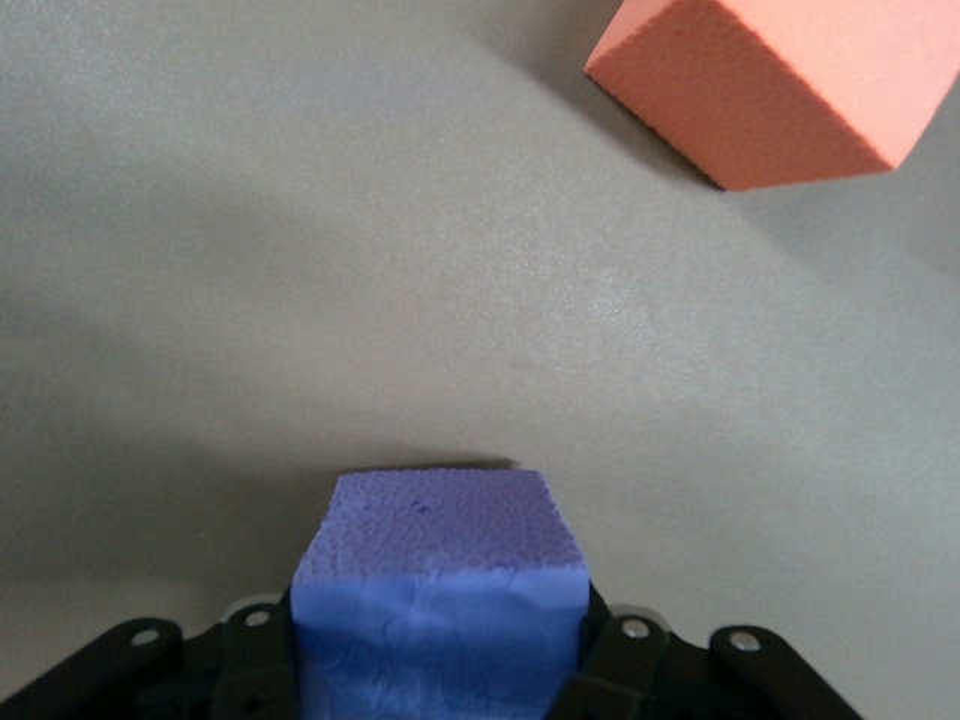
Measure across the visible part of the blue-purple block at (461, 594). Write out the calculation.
Real size ~ 5.7 cm
Edge pixels: (291, 594), (588, 594)
Size in the image = 588 - 291 = 297 px
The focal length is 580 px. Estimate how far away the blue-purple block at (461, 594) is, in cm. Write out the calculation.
Distance = focal length * real size / size in the image = 580 * 5.7 / 297 = 11.1 cm
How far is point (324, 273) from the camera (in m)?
0.157
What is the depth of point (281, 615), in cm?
11.7
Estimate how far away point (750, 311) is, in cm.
18.8
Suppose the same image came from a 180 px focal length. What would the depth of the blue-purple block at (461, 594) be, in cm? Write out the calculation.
Distance = focal length * real size / size in the image = 180 * 5.7 / 297 = 3.5 cm
